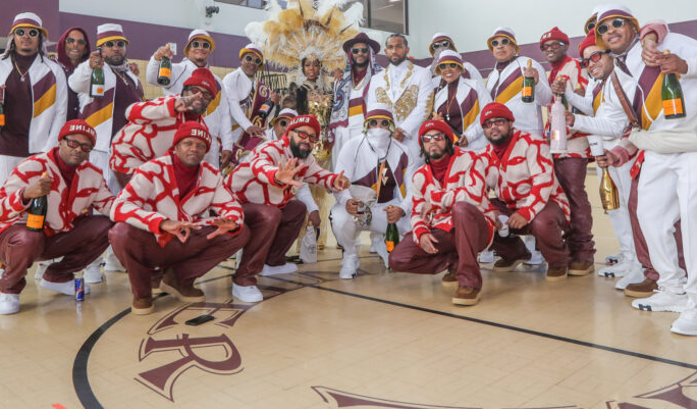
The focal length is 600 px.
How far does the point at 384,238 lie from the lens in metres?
4.65

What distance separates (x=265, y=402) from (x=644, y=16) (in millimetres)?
13004

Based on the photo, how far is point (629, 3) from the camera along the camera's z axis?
12.7m

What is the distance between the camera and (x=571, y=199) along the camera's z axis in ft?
14.0

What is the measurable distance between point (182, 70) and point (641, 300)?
3668mm

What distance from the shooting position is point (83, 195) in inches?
142

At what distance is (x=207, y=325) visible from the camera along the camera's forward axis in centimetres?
307

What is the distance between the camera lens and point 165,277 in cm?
362

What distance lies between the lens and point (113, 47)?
4429 millimetres

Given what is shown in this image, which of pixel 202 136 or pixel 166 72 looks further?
pixel 166 72

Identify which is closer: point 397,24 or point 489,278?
point 489,278

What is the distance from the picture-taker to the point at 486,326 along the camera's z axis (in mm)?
3029

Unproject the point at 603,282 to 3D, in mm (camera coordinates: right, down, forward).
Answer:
(1716, 521, 4034)

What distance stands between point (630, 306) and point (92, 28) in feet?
33.6

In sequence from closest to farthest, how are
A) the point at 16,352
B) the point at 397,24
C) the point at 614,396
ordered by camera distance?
the point at 614,396 < the point at 16,352 < the point at 397,24

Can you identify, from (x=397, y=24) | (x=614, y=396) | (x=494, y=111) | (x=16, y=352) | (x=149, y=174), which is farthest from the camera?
(x=397, y=24)

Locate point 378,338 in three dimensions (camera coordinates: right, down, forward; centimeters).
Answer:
(14, 64, 286)

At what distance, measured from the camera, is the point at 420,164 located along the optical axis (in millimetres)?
4677

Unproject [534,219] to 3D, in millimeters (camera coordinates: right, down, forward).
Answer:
(1224, 101, 3948)

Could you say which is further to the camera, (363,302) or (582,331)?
(363,302)

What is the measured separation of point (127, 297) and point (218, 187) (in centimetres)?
91

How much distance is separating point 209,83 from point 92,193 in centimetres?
109

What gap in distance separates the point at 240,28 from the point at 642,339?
38.6ft
